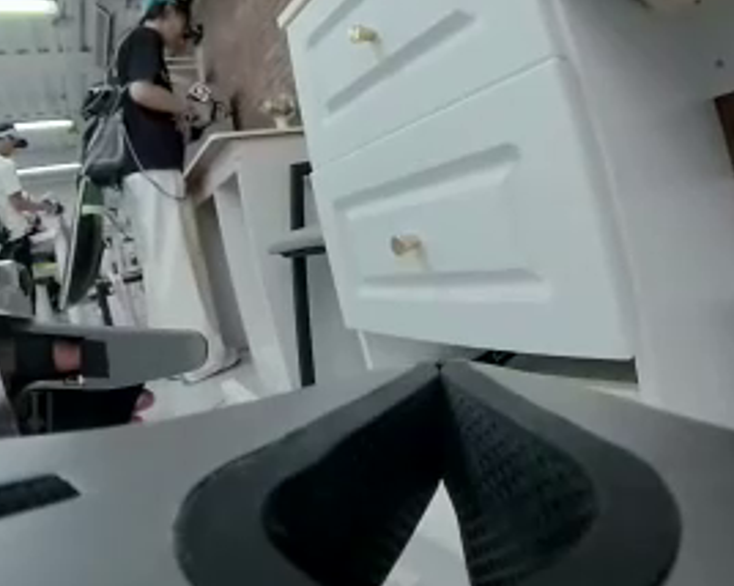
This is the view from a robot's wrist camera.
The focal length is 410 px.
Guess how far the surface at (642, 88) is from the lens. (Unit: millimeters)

289 mm

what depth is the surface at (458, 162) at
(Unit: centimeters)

33.1 cm

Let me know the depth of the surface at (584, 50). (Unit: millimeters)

230 mm

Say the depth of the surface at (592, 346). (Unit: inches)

11.0 in

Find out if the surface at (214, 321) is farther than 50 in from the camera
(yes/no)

yes

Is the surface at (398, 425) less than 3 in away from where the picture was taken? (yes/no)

no

